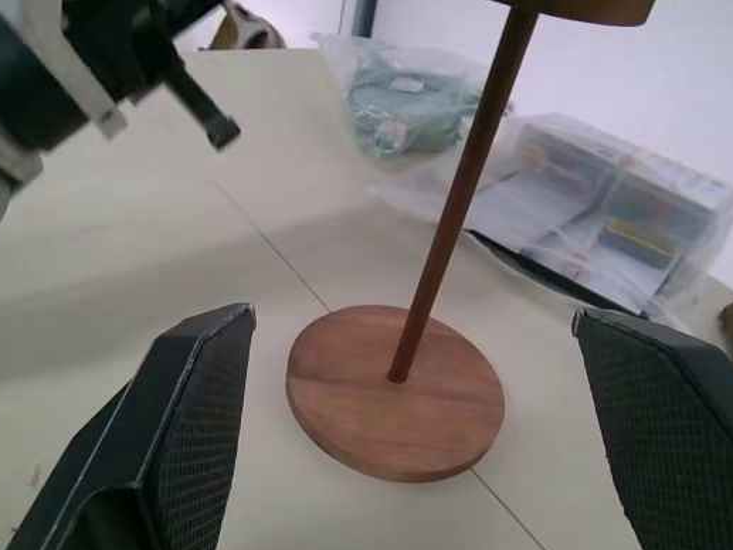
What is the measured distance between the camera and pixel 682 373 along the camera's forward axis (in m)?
0.072

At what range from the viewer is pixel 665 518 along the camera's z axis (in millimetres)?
74

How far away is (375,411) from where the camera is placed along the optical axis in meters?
0.356

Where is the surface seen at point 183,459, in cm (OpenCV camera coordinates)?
(-2.2, 2.2, 6.5)

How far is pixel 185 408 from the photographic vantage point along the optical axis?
65mm

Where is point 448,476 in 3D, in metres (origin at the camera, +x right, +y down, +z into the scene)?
(0.049, 0.123, 0.339)

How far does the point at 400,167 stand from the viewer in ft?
2.151

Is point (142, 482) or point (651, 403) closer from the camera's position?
point (142, 482)

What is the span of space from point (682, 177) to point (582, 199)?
0.324ft

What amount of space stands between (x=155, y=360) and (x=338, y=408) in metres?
0.291

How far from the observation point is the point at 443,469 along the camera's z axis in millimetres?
329

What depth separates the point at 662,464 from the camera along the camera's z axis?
74 mm

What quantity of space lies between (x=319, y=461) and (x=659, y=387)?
282mm

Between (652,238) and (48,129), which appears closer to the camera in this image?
(48,129)

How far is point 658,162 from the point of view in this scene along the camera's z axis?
0.615 m

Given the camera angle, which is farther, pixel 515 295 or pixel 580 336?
pixel 515 295

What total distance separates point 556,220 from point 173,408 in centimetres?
56.5

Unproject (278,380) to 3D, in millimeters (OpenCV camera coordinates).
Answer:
(-60, 71, 373)

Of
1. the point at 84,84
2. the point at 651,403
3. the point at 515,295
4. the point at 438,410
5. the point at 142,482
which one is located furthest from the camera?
the point at 515,295

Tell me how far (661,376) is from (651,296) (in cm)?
47.4

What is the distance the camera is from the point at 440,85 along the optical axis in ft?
2.344

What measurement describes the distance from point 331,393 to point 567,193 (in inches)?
15.98

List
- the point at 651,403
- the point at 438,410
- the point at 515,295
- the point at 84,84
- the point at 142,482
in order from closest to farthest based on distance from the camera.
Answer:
1. the point at 142,482
2. the point at 651,403
3. the point at 84,84
4. the point at 438,410
5. the point at 515,295
